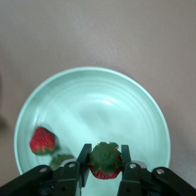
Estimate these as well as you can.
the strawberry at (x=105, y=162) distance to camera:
12.9 centimeters
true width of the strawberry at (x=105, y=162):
2.8 centimeters
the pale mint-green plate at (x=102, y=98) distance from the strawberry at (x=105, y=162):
10.3 centimeters
